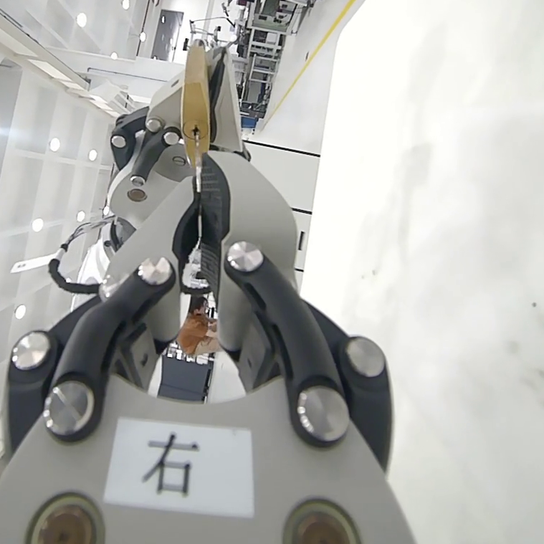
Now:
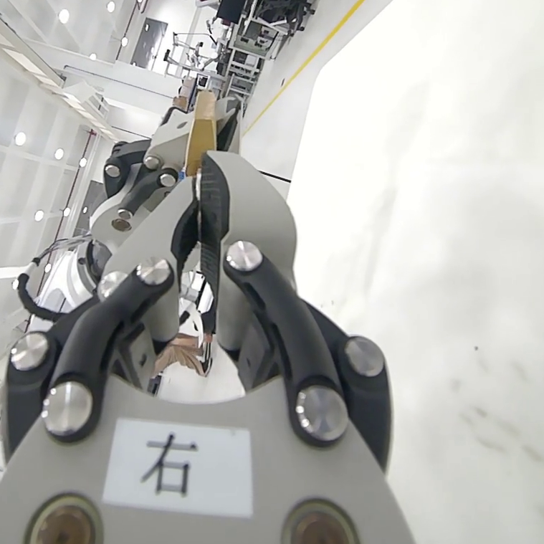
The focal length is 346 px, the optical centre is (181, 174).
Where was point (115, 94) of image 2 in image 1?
[139, 90]
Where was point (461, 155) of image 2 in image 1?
[491, 96]
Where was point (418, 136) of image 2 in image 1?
[445, 83]
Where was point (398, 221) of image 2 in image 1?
[431, 175]
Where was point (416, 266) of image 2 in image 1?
[453, 220]
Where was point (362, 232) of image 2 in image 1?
[395, 193]
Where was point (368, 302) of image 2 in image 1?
[407, 264]
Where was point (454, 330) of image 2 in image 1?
[498, 282]
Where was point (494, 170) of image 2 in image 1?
[527, 105]
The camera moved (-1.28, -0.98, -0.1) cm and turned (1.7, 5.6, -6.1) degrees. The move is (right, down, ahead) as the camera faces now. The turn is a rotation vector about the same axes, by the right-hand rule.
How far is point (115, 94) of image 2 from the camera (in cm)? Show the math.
In image 1: (139, 90)
Lens distortion: small
With the camera's turn undone = (139, 90) rotated by (-1.7, -5.6, 6.1) degrees = (113, 94)
Shift in x = 113 - 115 = -2 px, too small to triangulate
Estimated depth ≈ 598.5 cm
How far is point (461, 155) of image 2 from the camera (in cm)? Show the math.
In image 1: (491, 96)
Lens distortion: too large to triangulate
Estimated depth ≈ 22.0 cm
